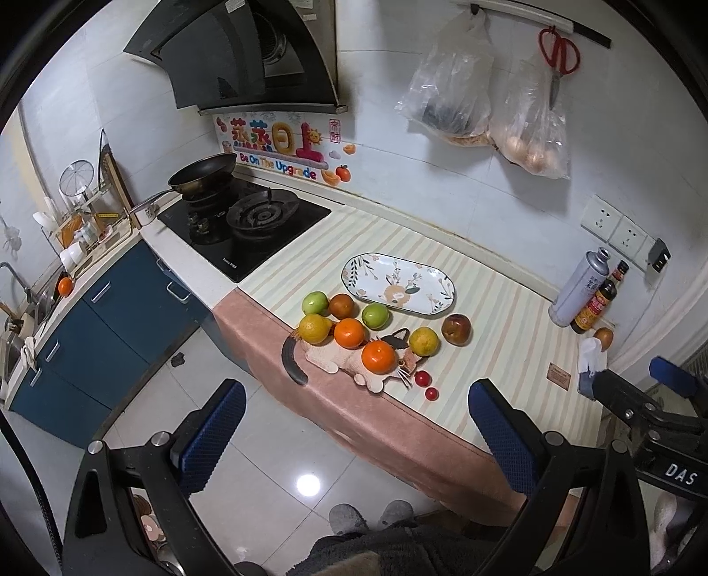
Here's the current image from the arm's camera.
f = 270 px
the surface at (321, 390) camera depth:
51.1 centimeters.
depth to the surface at (382, 367):
51.0 centimeters.
depth to the surface at (222, 226):
85.0 centimeters.
measured depth of the surface at (467, 424):
46.0 centimeters.
the surface at (544, 369)/the surface at (213, 139) closer to camera:
The surface at (544, 369).
the surface at (294, 317) depth from viewpoint:
61.9 centimeters.
direct distance the surface at (467, 424)–the surface at (222, 226):
93.7 centimeters.
